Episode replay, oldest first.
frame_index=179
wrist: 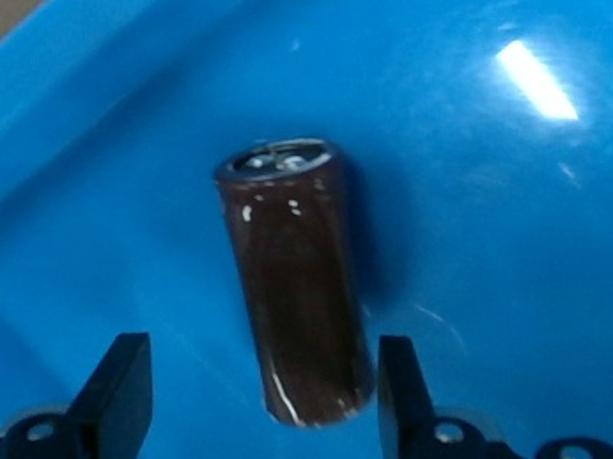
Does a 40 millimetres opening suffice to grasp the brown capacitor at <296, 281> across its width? Yes
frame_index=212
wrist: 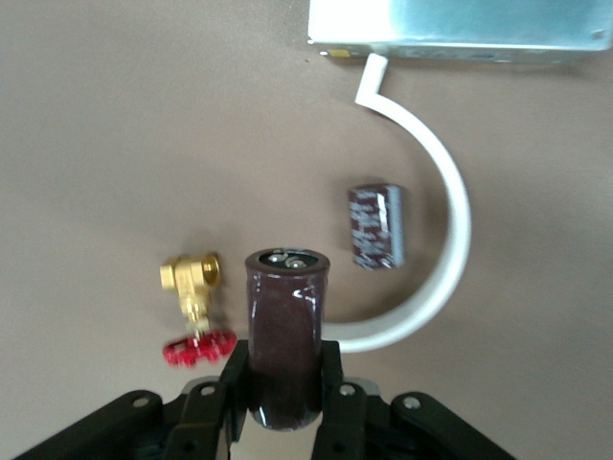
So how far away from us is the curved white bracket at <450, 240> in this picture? Around 226 millimetres
